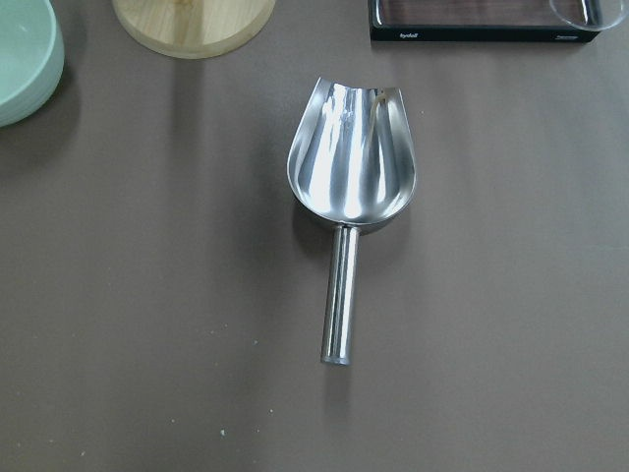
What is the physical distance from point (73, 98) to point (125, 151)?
0.227ft

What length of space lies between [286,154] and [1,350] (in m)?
0.258

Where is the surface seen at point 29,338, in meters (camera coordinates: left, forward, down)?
(0.209, 0.332, 0.076)

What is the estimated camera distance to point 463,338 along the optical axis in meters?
0.342

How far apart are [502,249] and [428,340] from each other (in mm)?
95

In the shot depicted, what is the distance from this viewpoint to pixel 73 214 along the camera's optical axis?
35.8 cm

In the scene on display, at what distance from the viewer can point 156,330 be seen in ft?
1.102

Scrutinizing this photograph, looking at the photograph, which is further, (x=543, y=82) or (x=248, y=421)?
(x=543, y=82)

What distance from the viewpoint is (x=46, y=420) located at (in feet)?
1.041

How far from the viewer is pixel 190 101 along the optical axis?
388 mm

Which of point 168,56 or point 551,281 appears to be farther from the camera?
point 168,56

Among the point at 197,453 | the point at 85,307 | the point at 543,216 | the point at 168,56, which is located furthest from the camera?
the point at 168,56

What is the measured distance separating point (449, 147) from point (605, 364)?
20.5 centimetres

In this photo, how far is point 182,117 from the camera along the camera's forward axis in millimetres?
383

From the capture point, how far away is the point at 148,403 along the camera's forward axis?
323mm

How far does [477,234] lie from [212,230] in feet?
0.690

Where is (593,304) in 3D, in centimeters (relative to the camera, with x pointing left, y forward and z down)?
(-21.5, 35.2, 5.4)

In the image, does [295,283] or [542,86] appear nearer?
[295,283]

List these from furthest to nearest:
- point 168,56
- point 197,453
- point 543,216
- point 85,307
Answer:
1. point 168,56
2. point 543,216
3. point 85,307
4. point 197,453

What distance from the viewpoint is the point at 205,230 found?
14.08 inches

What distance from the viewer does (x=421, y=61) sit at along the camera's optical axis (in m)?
0.406

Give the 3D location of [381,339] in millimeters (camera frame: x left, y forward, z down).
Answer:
(-49, 340, 79)

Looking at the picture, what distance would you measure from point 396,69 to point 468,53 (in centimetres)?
6.8
